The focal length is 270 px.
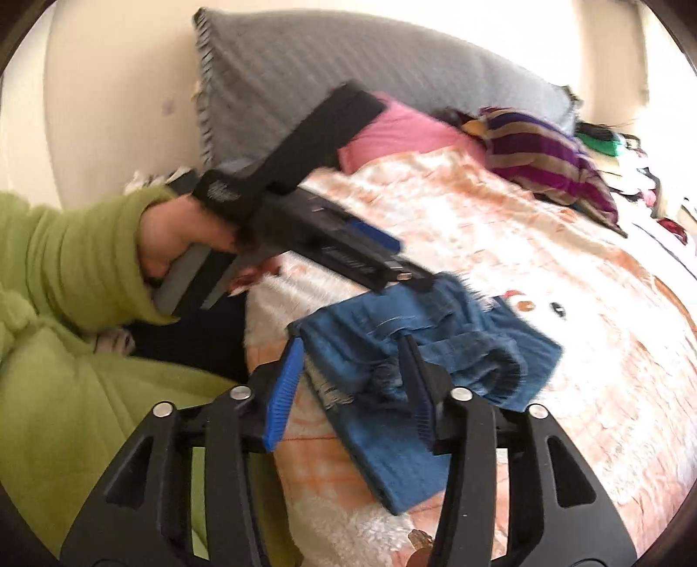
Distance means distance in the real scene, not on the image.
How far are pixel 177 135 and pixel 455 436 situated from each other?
109.3cm

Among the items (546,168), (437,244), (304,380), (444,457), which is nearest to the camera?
(444,457)

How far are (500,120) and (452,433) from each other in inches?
35.33

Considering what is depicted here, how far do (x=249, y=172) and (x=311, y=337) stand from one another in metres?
0.133

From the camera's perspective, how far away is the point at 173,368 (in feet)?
0.744

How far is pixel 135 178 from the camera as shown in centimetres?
70.2

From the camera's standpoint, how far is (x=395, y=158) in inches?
24.78

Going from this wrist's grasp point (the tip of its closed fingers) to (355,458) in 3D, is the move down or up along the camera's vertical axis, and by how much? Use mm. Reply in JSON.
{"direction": "down", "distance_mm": 93}

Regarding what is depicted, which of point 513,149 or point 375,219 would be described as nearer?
point 375,219

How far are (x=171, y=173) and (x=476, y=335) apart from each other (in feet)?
3.460

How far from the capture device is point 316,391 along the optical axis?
0.714ft

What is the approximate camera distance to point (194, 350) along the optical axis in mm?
268

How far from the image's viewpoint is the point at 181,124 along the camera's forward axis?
0.717 meters

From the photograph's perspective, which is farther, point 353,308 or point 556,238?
point 556,238

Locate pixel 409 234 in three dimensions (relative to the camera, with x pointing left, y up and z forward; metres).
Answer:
(-0.109, 0.077, 0.463)

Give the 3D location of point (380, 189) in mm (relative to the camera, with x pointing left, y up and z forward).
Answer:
(-79, 213, 615)

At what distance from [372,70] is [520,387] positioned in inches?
36.16

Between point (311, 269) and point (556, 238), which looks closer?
point (311, 269)

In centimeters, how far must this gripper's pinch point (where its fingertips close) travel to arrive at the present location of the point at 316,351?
8.2

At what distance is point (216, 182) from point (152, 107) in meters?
0.995

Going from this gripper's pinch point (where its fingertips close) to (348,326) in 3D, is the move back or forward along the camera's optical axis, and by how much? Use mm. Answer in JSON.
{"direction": "forward", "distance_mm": 87}

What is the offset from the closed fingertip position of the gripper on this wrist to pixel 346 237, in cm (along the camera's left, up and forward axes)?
(0.2, 5.8, 1.3)

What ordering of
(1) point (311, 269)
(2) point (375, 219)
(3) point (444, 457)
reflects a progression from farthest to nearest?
1. (2) point (375, 219)
2. (1) point (311, 269)
3. (3) point (444, 457)

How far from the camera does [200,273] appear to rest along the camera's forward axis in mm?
168

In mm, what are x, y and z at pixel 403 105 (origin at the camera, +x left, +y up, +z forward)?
(-179, 553, 720)

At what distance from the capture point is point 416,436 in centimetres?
17.5

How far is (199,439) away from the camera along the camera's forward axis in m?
0.063
